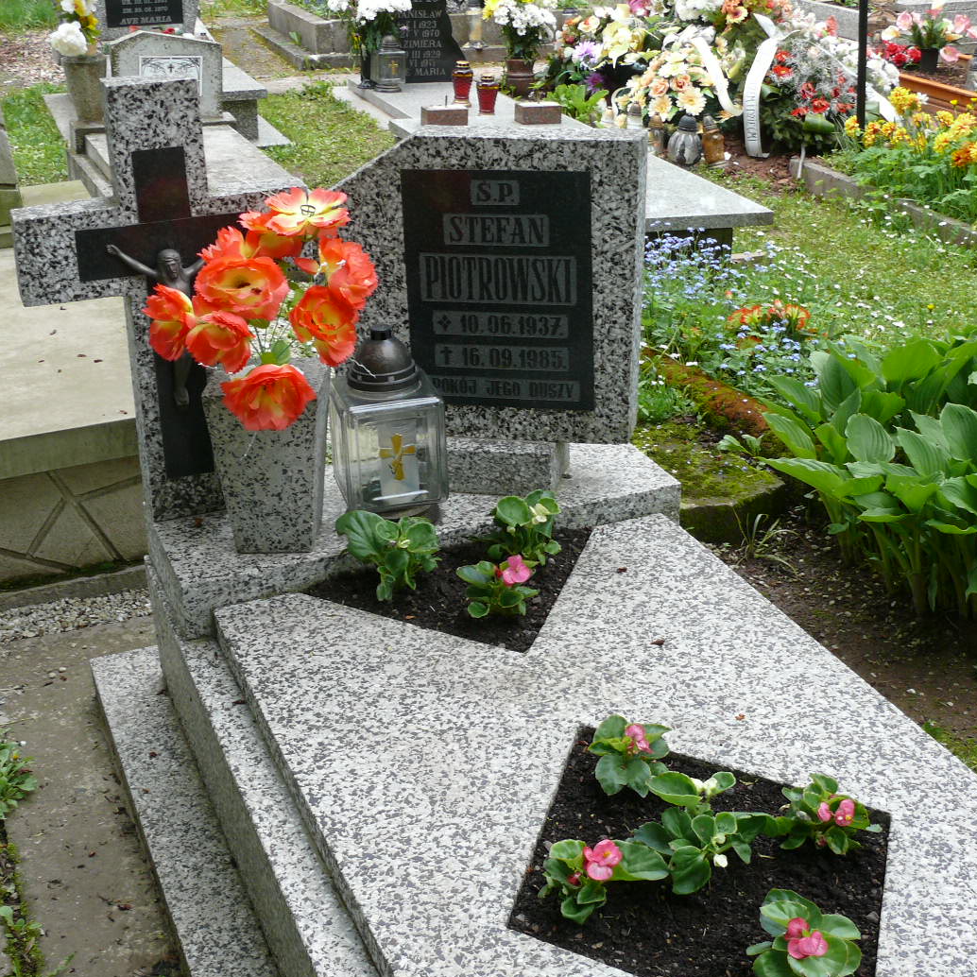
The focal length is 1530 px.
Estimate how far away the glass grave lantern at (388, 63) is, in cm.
753.5
